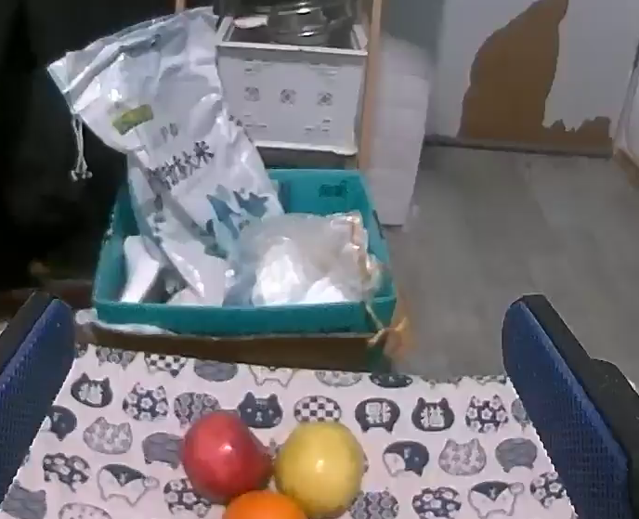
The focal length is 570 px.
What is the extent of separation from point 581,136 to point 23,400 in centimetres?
197.3

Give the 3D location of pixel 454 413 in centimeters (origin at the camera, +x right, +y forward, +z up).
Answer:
(12.5, 51.3, -14.7)

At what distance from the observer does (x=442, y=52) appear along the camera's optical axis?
1.601 meters

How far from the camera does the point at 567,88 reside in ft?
5.480

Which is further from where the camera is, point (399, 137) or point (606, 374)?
point (399, 137)

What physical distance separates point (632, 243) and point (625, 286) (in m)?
0.208

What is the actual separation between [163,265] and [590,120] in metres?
1.579

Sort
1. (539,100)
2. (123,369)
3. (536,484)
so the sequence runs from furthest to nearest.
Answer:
(539,100) > (123,369) > (536,484)

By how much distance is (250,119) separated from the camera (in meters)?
0.838

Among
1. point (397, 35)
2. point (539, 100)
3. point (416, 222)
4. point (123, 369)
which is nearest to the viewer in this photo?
point (123, 369)

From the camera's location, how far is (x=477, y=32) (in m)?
1.561

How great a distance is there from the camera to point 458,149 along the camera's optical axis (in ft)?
5.841

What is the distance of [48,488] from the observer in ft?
1.349

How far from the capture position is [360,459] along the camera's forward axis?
43.4 cm

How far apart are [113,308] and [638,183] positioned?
167.7 centimetres

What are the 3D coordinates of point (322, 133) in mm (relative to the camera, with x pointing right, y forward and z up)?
(5, 856, 191)

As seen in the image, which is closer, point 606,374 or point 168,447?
point 606,374

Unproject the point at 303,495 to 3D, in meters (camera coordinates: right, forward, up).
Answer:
(-0.010, 0.415, -0.183)

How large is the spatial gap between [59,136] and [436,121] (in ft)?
4.274

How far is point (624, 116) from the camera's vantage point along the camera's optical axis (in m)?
1.723

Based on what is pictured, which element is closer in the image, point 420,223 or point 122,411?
point 122,411

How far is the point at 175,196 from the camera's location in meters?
0.649

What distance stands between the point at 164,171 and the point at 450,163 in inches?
48.08
